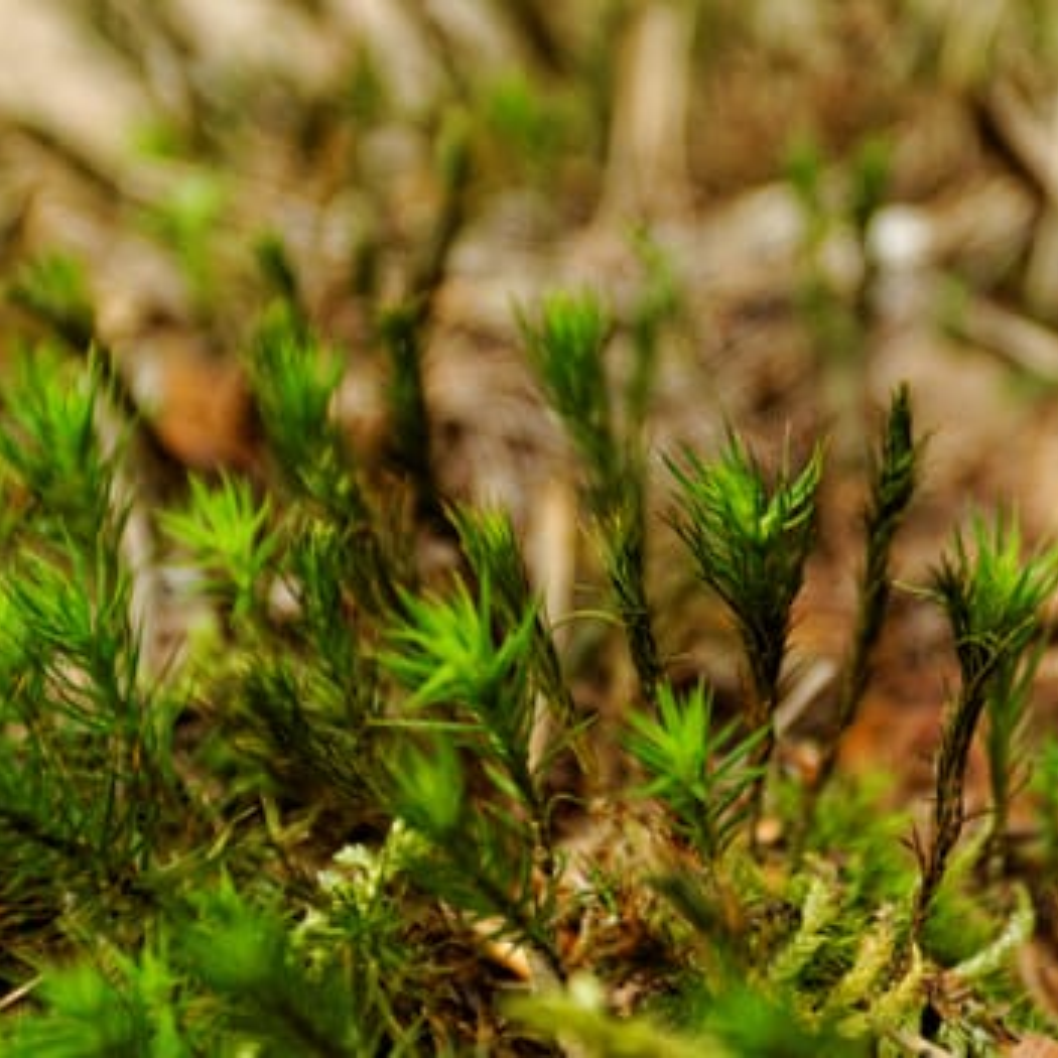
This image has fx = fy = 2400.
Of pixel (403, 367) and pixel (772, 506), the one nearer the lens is pixel (772, 506).
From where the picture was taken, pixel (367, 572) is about 10.8in away.
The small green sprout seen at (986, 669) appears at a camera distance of 9.6in.
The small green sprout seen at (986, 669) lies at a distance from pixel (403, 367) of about 3.5in.
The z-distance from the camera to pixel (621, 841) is 10.5in.
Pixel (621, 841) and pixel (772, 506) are 1.8in apart.
